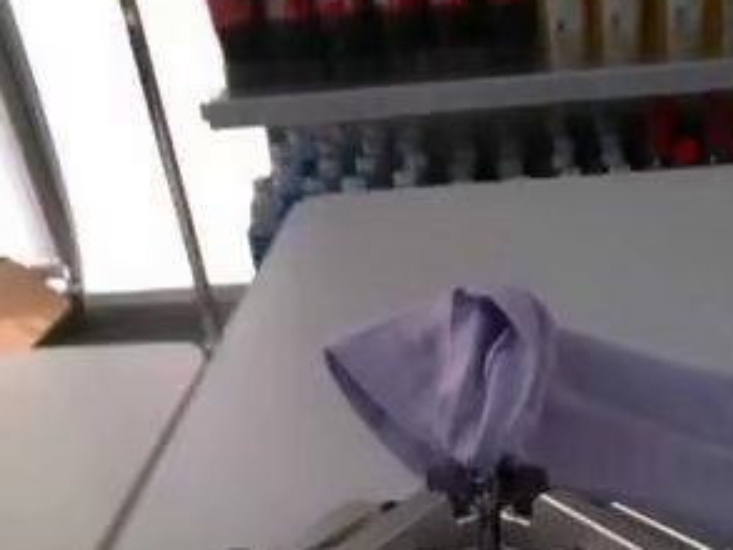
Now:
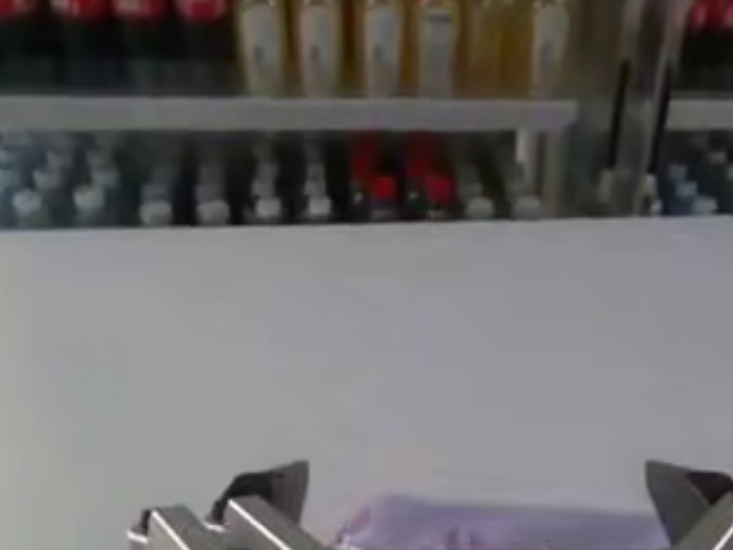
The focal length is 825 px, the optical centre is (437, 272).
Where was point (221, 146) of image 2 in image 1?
[522, 123]
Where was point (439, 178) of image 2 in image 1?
out of view
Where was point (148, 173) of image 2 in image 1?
[452, 154]
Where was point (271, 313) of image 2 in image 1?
[657, 247]
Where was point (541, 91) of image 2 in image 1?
out of view
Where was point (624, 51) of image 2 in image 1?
out of view
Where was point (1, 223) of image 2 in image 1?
hidden
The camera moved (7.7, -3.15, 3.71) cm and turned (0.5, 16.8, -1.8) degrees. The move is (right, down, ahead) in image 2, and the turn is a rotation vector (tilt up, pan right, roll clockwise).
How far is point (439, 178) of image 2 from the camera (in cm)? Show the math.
In image 1: out of view, so can't triangulate
Depth ≈ 113.7 cm
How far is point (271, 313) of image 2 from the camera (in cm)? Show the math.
In image 1: (657, 247)
Lens distortion: small
Corrected for the turn = (657, 247) rotated by (-0.5, -16.8, 1.8) degrees = (411, 258)
Parallax in x = 411 - 271 = 140 px
Pixels from centre = 411 - 437 = -26 px
Depth = (focal length · move right - pixels from centre · move ahead) / parallax = (825 · 7.7 - (-26) · 3.71) / 140 = (6352.5 - (-96.46)) / 140 = 6448.96 / 140 = 46.1 cm
